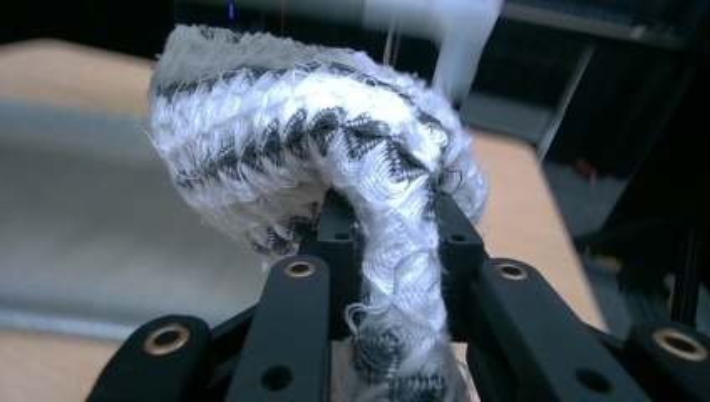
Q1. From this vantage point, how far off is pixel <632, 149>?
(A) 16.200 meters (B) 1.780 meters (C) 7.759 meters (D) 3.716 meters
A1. B

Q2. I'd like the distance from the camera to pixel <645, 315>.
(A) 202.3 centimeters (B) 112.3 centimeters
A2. B

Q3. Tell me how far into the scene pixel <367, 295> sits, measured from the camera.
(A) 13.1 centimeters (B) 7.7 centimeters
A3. B

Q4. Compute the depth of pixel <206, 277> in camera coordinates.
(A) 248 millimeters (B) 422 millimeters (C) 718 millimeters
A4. A

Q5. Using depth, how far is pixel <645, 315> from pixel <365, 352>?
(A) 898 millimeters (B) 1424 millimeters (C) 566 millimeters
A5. B

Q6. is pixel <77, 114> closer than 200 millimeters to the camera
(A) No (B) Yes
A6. A

